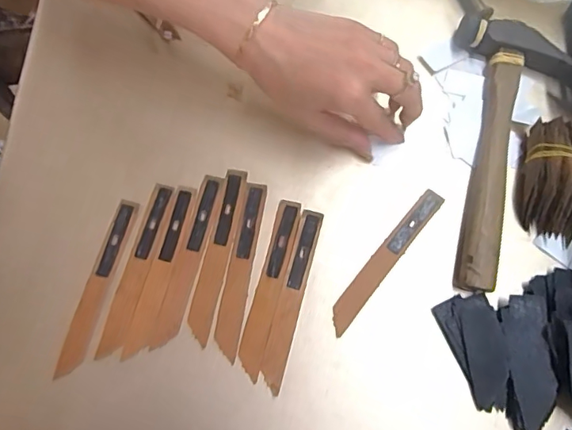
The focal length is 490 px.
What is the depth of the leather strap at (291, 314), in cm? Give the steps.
Edges: (313, 211), (268, 386)
Actual size ≈ 12.6 cm
Size in pixels = √((313 − 268)² + (386 − 211)²) = 181 px
Distance from the camera = focal length × actual size ÷ size in pixels = 490 × 12.6 ÷ 181 = 34.1 cm
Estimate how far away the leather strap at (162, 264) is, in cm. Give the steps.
Edges: (189, 188), (133, 355)
Actual size ≈ 12.4 cm
Size in pixels = √((189 − 133)² + (355 − 188)²) = 176 px
Distance from the camera = focal length × actual size ÷ size in pixels = 490 × 12.4 ÷ 176 = 34.5 cm
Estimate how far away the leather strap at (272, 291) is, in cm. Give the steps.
Edges: (291, 201), (245, 372)
Actual size ≈ 12.5 cm
Size in pixels = √((291 − 245)² + (372 − 201)²) = 177 px
Distance from the camera = focal length × actual size ÷ size in pixels = 490 × 12.5 ÷ 177 = 34.6 cm
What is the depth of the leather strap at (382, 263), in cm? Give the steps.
Edges: (435, 193), (333, 326)
Actual size ≈ 12.1 cm
Size in pixels = √((435 − 333)² + (326 − 193)²) = 168 px
Distance from the camera = focal length × actual size ÷ size in pixels = 490 × 12.1 ÷ 168 = 35.3 cm
